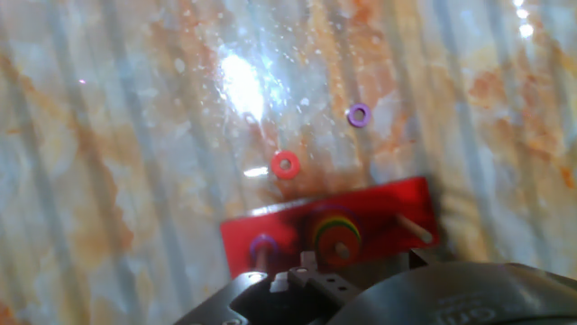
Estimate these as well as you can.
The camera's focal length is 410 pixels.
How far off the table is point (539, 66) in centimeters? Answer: Its height is 0 centimetres.
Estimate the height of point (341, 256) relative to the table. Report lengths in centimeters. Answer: It's 6 centimetres up.
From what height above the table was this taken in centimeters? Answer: The camera is at 35 centimetres.
